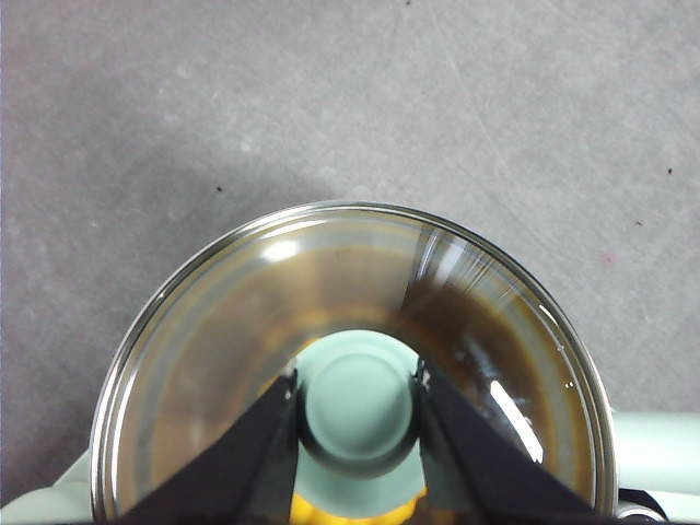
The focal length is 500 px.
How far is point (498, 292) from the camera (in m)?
0.175
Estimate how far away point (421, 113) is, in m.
0.379
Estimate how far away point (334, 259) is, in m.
0.183
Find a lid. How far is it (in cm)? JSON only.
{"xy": [304, 273], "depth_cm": 18.2}
